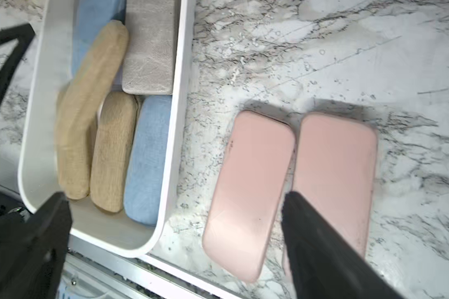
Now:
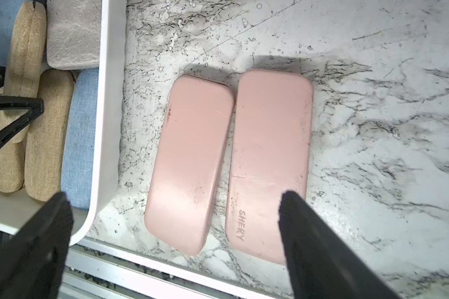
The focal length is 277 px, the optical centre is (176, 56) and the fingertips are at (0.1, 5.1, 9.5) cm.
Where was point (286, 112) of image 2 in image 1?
[348, 157]
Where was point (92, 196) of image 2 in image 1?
[160, 215]
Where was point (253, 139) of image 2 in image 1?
[313, 179]
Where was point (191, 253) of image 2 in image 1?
[245, 281]
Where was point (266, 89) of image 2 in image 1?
[329, 132]
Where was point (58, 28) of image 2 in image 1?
[133, 59]
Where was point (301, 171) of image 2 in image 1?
[363, 217]
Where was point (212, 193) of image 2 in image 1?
[270, 226]
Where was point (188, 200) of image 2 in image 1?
[246, 230]
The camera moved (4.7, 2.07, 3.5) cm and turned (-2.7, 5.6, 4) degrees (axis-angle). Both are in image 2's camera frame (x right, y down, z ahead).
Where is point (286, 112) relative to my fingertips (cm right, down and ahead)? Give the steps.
Match in image 1: (348, 157)
Lens distortion: small
Without the rotation = (348, 157) rotated by (2.7, -5.6, -4) degrees = (316, 127)
Disparity in x = 316 − 286 = 30 px
Pixels from centre = 316 − 176 = 140 px
Depth = (focal length × move right − pixels from centre × move ahead) / disparity = (277 × 4.7 − 140 × 3.5) / 30 = (1301.9 − 490) / 30 = 811.9 / 30 = 27.1 cm
Right of the camera ≈ 10.8 cm
Down from the camera ≈ 5.1 cm
Offset = (right, down, depth) − fingertips = (10.8, 5.1, 27.1) − (0.1, 5.1, 9.5) = (10.7, 0.0, 17.6) cm
Between the fingers? no
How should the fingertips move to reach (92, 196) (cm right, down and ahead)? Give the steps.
Match in image 1: (160, 215)
Lens distortion: small
Without the rotation = (160, 215) rotated by (2.7, -5.6, -4) degrees = (144, 201)
Disparity in x = 144 − 92 = 52 px
Pixels from centre = 144 − 176 = -32 px
Depth = (focal length × move right − pixels from centre × move ahead) / disparity = (277 × 4.7 − (-32) × 3.5) / 52 = (1301.9 − (-112)) / 52 = 1413.9 / 52 = 27.2 cm
Right of the camera ≈ -8.2 cm
Down from the camera ≈ 12.8 cm
Offset = (right, down, depth) − fingertips = (-8.2, 12.8, 27.2) − (0.1, 5.1, 9.5) = (-8.3, 7.7, 17.7) cm
Between the fingers? no
